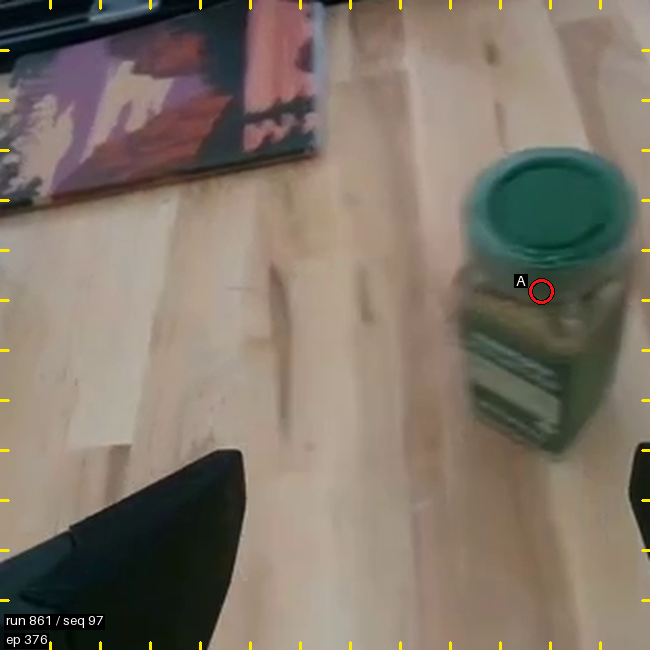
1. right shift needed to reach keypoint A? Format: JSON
{"estimate": true}
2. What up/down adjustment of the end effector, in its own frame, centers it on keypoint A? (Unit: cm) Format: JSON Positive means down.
{"down_cm": -1.4}
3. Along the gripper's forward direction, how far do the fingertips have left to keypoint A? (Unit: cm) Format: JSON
{"estimate_cm": 7.9}
